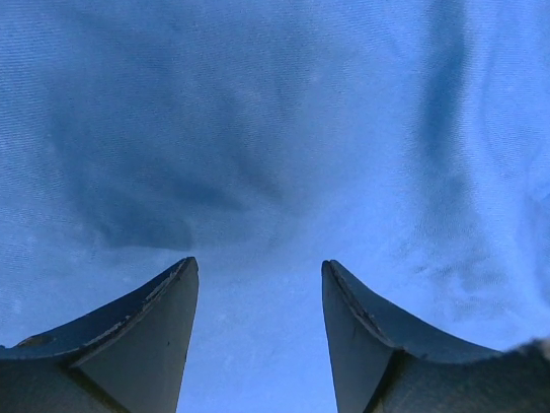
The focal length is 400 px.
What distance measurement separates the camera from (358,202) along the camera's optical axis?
170mm

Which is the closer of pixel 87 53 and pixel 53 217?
pixel 87 53

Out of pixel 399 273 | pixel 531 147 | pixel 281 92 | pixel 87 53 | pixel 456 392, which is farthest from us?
pixel 399 273

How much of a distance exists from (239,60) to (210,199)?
0.05m

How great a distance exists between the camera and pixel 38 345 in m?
0.07

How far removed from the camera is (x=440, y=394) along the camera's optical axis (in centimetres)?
4.7

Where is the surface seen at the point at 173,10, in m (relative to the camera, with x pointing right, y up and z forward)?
(-0.027, 0.053, 0.108)

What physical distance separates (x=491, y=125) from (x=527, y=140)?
2.3cm

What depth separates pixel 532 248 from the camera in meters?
0.18

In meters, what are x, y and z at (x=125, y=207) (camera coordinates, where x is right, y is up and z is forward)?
(-0.052, 0.000, 0.139)

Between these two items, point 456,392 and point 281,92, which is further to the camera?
point 281,92

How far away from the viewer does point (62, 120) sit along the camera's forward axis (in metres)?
0.12

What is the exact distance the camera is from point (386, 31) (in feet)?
0.42

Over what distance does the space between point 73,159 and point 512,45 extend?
0.15m

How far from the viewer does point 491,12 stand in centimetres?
12.7

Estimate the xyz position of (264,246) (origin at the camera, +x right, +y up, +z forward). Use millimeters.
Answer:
(-4, -17, 171)

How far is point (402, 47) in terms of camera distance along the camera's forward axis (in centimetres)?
13.2

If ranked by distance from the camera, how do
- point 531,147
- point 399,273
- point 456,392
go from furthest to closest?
1. point 399,273
2. point 531,147
3. point 456,392

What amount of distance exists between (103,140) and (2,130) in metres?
0.03

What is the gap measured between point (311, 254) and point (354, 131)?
0.06 m

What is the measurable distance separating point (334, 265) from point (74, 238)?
0.302 ft

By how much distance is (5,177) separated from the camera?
12.0 centimetres

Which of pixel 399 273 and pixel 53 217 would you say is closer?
pixel 53 217
